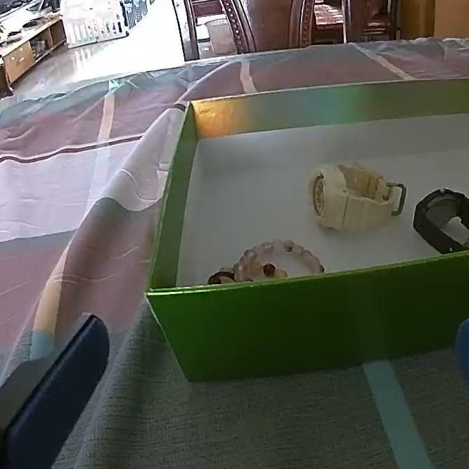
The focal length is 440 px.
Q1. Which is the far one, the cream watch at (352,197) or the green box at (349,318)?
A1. The cream watch, it's more distant.

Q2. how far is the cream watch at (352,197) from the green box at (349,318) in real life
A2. About 10.7 cm apart.

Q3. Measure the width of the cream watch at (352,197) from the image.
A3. Approximately 6.9 cm.

